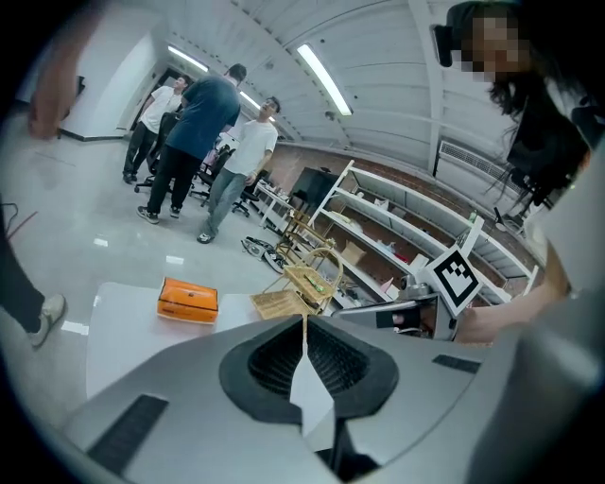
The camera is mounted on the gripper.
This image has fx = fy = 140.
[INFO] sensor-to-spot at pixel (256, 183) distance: 3.23 meters.
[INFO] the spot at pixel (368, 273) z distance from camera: 2.19 meters.
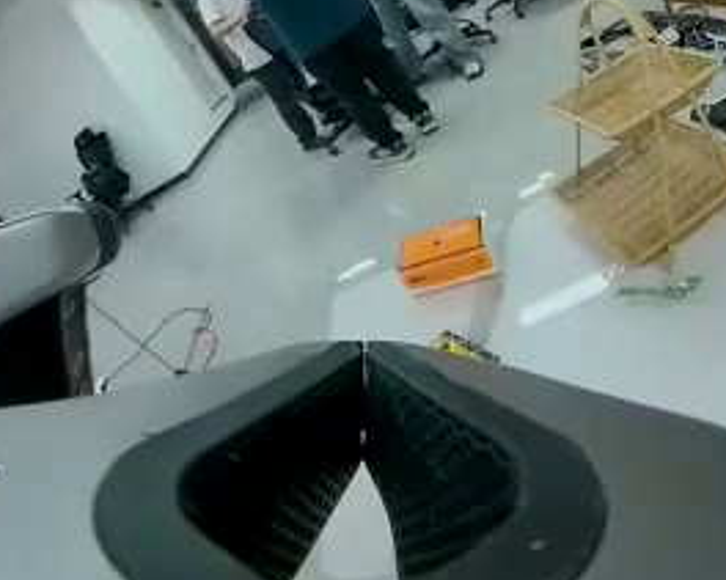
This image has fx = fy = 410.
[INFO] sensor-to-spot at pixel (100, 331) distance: 2.48 meters.
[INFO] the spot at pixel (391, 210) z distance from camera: 1.80 meters.
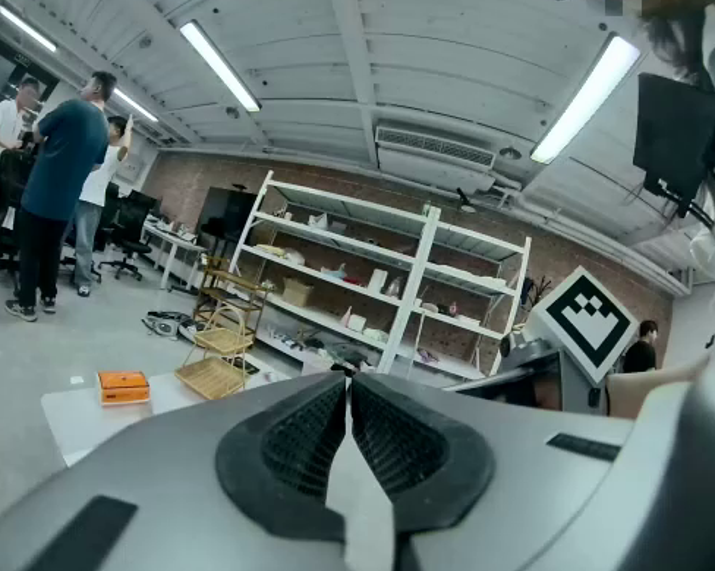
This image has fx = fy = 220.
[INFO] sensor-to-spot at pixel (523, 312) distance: 2.34 meters.
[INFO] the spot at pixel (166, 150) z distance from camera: 3.60 meters.
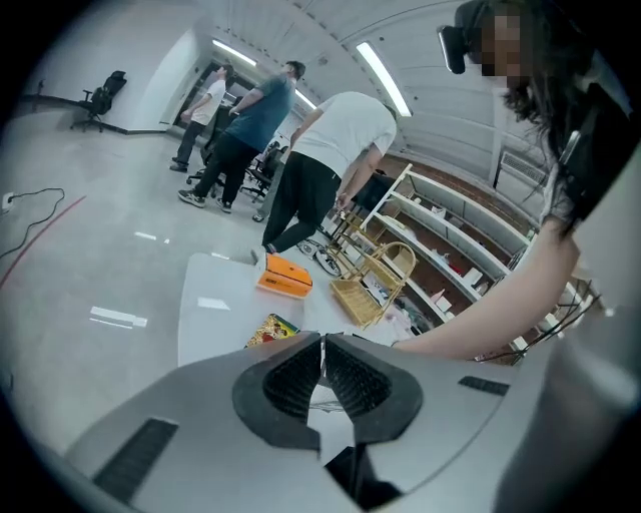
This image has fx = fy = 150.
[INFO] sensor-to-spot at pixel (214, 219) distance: 1.25 meters.
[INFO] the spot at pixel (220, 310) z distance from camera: 0.27 meters.
